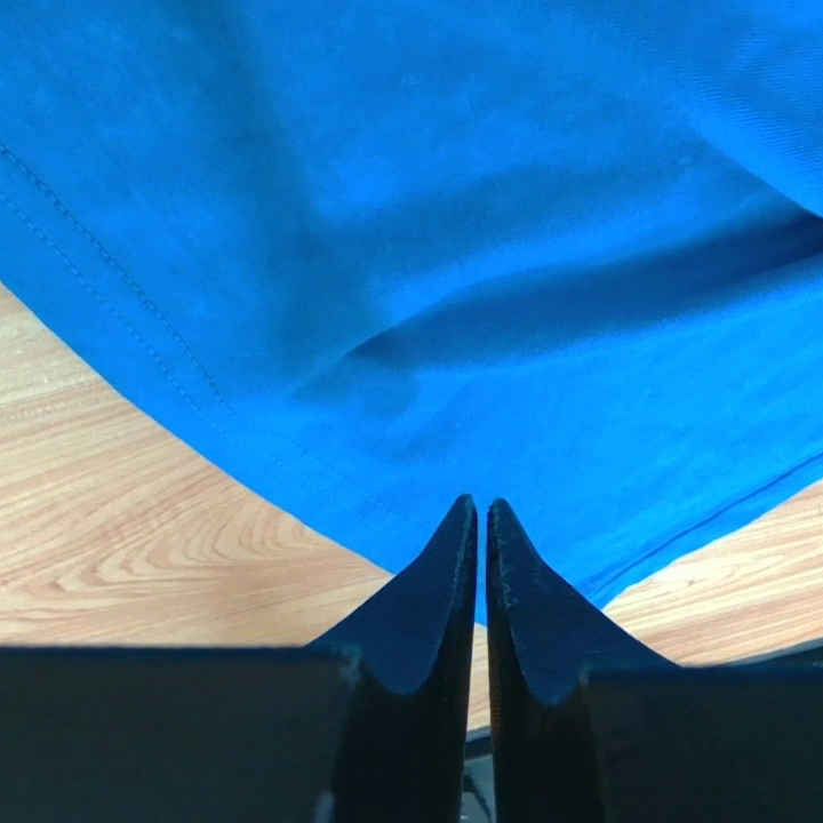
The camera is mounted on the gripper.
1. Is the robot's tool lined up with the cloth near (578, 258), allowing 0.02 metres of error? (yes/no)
No.
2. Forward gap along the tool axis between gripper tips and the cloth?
The cloth is 0.046 metres ahead.
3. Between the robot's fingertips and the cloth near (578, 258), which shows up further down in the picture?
In the picture, the robot's fingertips appear further down.
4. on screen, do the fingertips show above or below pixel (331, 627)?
The fingertips appear above pixel (331, 627) in the frame.
